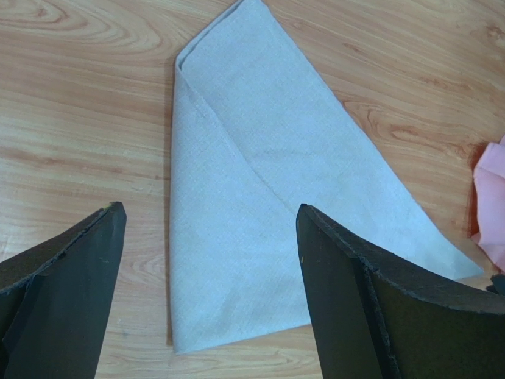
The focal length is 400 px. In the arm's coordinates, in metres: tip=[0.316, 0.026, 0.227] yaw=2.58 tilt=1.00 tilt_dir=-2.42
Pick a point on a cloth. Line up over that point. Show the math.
Cloth: at (272, 149)
Going straight down, the gripper lands at: (110, 198)
Offset right in the picture ≈ 0.166 m
Offset up in the picture ≈ 0.052 m
Picture right, in the arm's axes = (cos(yaw), sin(yaw)) = (cos(2.58), sin(2.58)) = (-0.846, 0.533)
Picture up, in the arm's axes = (-sin(yaw), cos(yaw)) = (-0.533, -0.846)
Move = offset right × picture right + offset up × picture up = 0.166 × (-0.846, 0.533) + 0.052 × (-0.533, -0.846) = (-0.168, 0.044) m
Target = tip + move = (0.316, 0.026) + (-0.168, 0.044) = (0.148, 0.070) m
Distance to move = √((-0.168)² + 0.044²) = 0.174 m
Lined up to begin with (within 0.02 m)? 0.174 ≥ 0.02, so no
